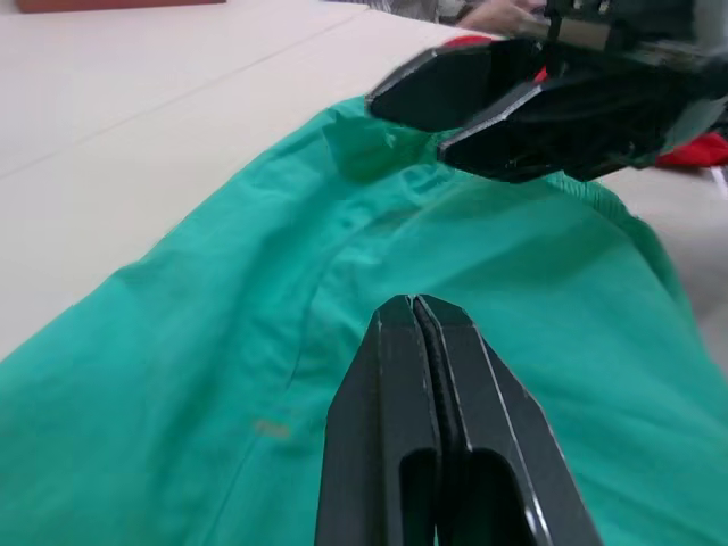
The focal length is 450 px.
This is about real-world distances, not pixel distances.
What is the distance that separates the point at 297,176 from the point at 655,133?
134mm

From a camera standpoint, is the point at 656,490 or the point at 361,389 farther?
the point at 656,490

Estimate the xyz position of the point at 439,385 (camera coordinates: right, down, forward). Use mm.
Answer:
(11, 17, 66)

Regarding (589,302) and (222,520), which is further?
(589,302)

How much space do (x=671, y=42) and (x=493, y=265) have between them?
87 mm

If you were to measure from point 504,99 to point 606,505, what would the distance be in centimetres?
11.1

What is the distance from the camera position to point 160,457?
0.351 feet

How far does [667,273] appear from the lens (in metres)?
0.179

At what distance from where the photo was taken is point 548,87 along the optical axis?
12.5 centimetres

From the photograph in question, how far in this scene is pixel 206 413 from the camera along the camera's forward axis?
119 millimetres

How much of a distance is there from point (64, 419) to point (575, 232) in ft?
0.561

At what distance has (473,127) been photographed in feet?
0.423

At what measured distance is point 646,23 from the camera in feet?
0.451

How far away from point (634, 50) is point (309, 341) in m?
0.136

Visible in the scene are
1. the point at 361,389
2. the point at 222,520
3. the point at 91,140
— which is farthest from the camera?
the point at 91,140

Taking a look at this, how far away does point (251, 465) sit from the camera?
11.2 cm

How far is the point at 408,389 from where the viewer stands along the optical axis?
0.209 feet

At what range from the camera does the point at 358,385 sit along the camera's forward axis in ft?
0.219

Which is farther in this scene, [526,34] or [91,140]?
[91,140]

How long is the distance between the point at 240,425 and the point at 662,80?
0.496ft

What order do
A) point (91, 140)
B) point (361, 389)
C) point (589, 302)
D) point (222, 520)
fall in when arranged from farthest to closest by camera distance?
point (91, 140) > point (589, 302) > point (222, 520) > point (361, 389)

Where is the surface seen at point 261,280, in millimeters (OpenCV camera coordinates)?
(-36, 3, 157)

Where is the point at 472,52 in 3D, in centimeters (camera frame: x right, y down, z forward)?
(3.9, -7.9, 16.0)
